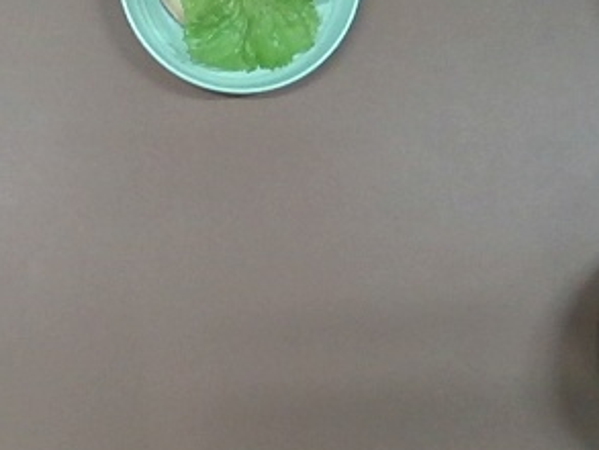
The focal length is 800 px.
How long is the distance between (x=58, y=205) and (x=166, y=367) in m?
0.16

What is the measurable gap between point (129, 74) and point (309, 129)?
0.513ft

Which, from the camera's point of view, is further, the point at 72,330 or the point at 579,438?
the point at 579,438

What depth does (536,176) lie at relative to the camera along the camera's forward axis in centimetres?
71.9

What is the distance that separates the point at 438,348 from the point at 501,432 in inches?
3.66

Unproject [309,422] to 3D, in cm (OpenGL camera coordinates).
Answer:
(0.7, -16.7, -67.4)

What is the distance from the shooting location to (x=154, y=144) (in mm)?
649

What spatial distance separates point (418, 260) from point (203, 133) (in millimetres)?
211

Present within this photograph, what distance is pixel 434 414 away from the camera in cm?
69.8

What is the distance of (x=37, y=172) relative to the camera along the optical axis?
62.8 centimetres

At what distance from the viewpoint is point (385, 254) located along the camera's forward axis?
69.0 centimetres

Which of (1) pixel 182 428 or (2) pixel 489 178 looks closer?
(1) pixel 182 428

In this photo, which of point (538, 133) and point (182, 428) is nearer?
point (182, 428)

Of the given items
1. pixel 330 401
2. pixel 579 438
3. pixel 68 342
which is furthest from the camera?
pixel 579 438

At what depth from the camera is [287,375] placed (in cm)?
67.0

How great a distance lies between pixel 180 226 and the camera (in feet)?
2.14

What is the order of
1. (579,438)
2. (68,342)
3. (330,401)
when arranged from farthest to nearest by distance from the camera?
(579,438) > (330,401) > (68,342)

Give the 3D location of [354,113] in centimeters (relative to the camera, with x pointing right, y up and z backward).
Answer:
(4.3, 9.3, -68.6)

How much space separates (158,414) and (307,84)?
0.30 m

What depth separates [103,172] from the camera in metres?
0.64

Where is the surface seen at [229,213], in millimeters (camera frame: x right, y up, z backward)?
(-59, 9, -662)

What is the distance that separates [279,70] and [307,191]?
102 mm

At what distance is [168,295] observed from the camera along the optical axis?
2.131 feet
